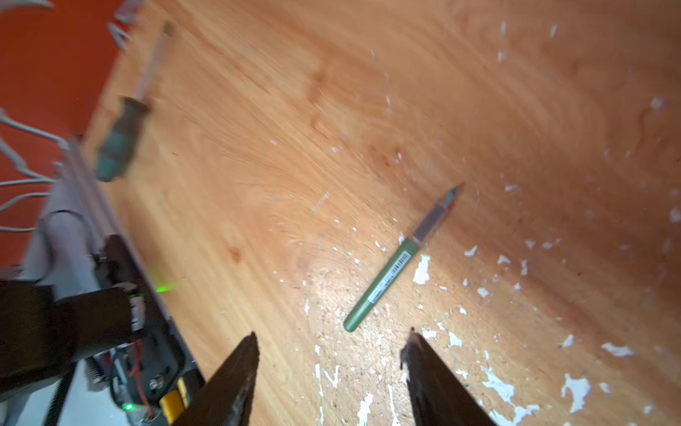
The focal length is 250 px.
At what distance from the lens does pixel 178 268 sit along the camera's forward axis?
28.2 centimetres

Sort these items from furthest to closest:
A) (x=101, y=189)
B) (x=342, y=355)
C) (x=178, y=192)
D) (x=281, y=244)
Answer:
(x=101, y=189)
(x=178, y=192)
(x=281, y=244)
(x=342, y=355)

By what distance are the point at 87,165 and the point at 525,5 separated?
0.566m

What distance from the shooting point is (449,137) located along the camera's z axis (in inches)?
6.84

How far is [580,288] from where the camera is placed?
145mm

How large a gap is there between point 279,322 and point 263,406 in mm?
74

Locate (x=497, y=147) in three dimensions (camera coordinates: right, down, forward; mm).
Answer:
(101, -39, 162)

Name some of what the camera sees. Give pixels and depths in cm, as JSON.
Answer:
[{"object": "green pen", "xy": [393, 270], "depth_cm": 17.6}, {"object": "green-handled screwdriver", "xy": [119, 144], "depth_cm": 30.8}]

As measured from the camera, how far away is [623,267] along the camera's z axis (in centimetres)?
13.8

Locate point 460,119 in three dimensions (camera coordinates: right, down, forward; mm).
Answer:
(82, -60, 171)

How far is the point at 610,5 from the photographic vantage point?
0.143m

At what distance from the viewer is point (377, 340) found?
0.189 m

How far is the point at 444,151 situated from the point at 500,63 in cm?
6.1

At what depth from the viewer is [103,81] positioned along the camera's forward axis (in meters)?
0.397

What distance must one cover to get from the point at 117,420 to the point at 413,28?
52.4 cm

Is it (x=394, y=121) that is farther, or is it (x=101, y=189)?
(x=101, y=189)

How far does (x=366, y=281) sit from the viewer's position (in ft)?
0.637
